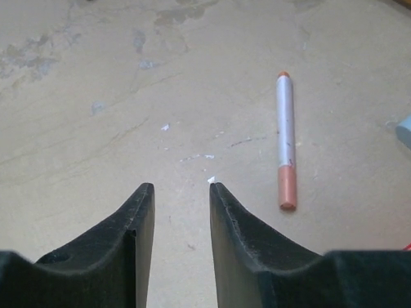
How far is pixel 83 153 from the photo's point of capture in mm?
339

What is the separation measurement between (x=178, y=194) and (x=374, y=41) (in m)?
0.220

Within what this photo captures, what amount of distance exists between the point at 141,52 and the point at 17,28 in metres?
0.212

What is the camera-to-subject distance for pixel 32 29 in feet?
1.496

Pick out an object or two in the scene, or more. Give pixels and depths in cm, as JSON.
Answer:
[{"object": "red-tipped white pen", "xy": [285, 139], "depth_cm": 28.7}]

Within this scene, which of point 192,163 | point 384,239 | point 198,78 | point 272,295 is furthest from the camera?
point 198,78

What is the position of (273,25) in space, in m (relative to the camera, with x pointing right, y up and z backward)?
(0.068, 0.130, -0.359)

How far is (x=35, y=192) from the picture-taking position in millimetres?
331

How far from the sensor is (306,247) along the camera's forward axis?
255 mm

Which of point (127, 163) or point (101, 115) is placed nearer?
point (127, 163)

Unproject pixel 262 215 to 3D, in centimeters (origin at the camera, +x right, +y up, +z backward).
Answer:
(4.3, -4.7, -27.2)

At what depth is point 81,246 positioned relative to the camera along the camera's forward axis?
0.260 ft

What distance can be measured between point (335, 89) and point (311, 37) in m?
0.066

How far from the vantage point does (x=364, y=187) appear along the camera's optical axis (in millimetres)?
265

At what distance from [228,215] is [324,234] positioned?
0.176 m

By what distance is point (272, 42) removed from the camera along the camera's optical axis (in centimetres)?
34.9

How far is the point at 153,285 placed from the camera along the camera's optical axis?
0.872 ft

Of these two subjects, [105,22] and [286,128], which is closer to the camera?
[286,128]
